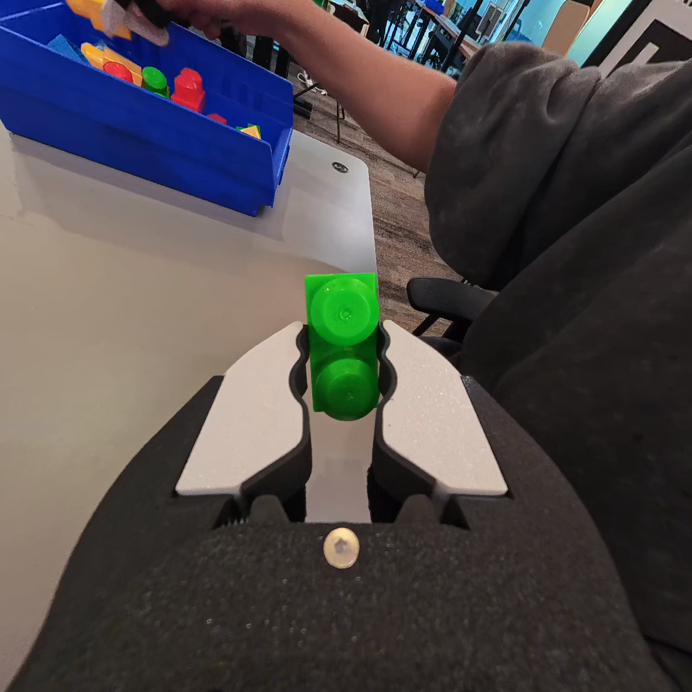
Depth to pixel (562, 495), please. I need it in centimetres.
6.0 cm.
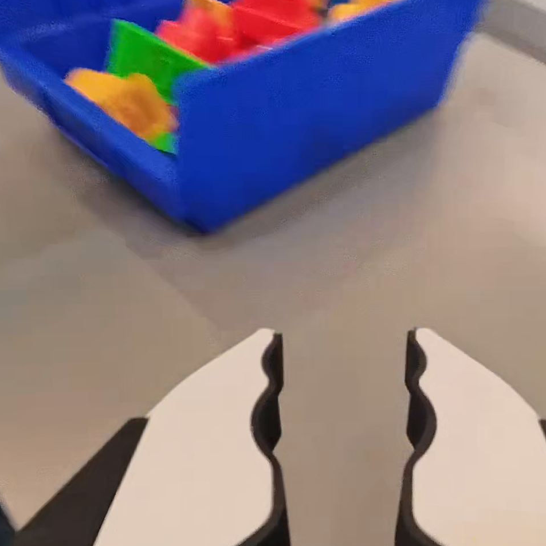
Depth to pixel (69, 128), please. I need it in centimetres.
34.7 cm.
